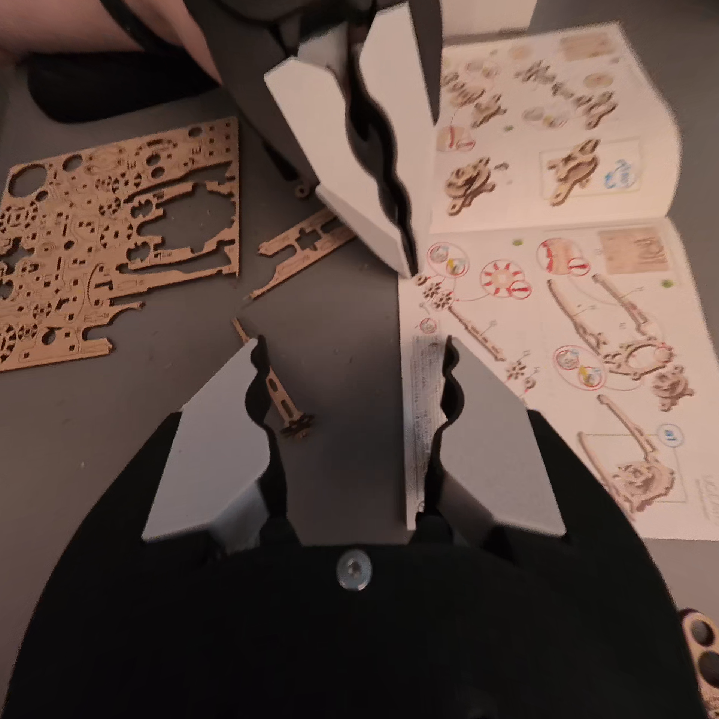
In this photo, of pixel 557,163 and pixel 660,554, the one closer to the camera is pixel 660,554.
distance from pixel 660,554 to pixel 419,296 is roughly 15 cm
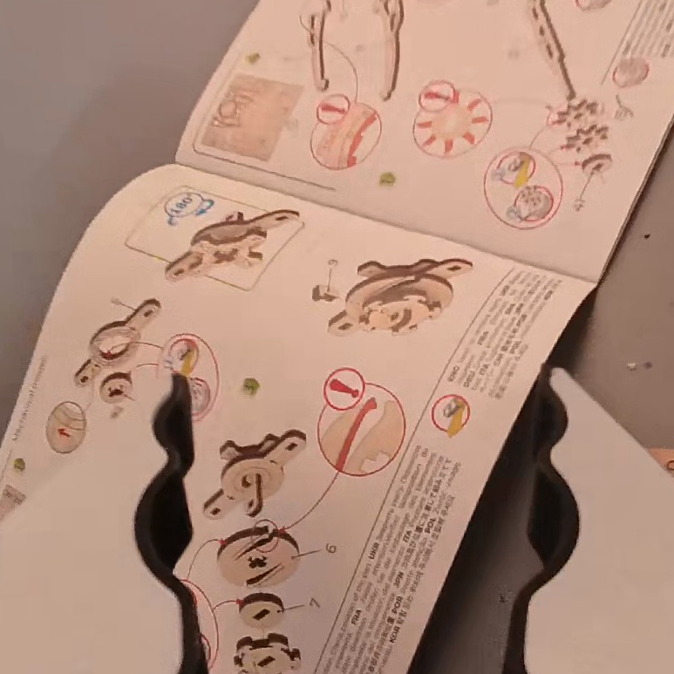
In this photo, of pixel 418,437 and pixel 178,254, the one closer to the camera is pixel 418,437.
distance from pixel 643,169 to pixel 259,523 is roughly 13 cm
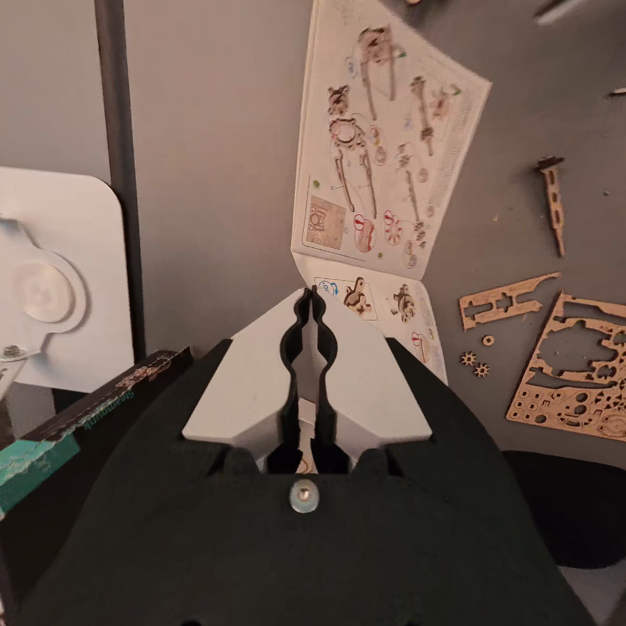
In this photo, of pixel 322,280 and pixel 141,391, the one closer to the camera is pixel 322,280.
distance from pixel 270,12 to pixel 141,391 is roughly 30 cm
